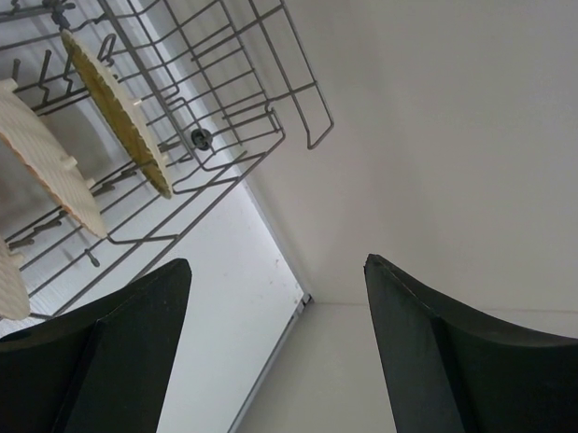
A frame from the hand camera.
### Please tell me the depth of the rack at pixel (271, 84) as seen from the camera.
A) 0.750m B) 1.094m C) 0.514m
C

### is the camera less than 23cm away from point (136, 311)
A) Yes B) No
A

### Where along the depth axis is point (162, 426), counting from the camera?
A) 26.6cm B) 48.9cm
B

